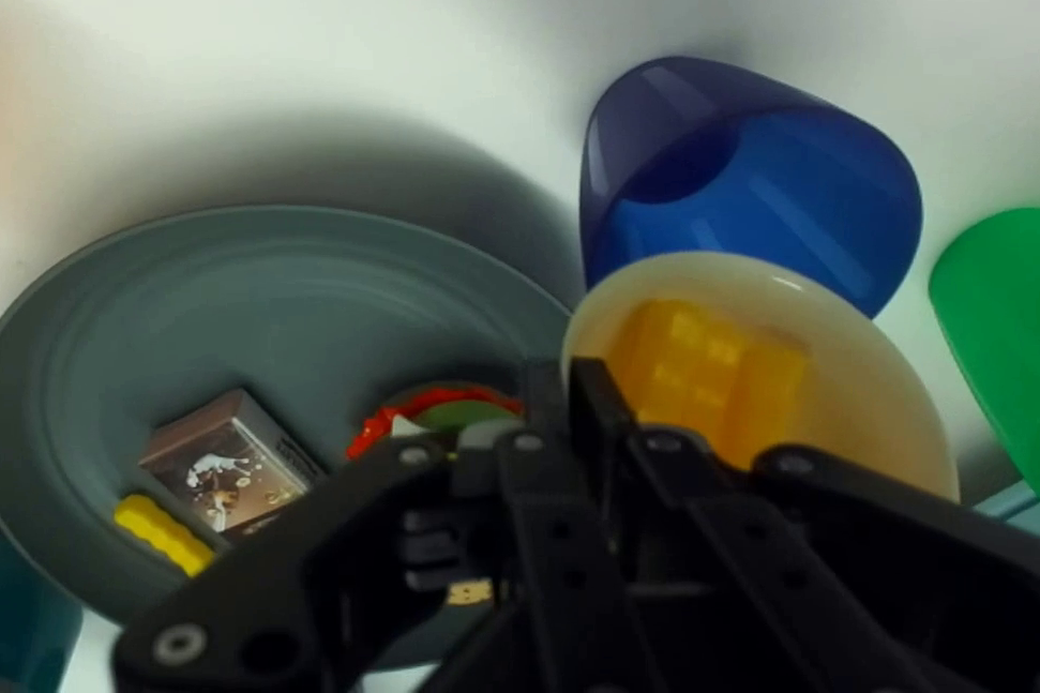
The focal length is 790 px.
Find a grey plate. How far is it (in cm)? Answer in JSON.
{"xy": [236, 286], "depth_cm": 28.1}
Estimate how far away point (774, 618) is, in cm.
8.1
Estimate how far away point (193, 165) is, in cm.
26.5
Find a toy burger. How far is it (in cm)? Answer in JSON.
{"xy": [434, 408], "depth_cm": 28.5}
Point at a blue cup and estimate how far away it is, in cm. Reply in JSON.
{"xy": [760, 175], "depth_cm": 23.7}
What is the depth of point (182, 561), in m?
0.344
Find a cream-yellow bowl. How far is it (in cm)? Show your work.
Position in the image: (884, 408)
Endpoints: (594, 289), (953, 458)
Size in pixels = √((953 - 594)² + (458 - 289)²) = 397 px
Real size ≈ 8.1 cm
Depth = focal length · real size / size in pixels = 790 · 8.1 / 397 = 16.1 cm
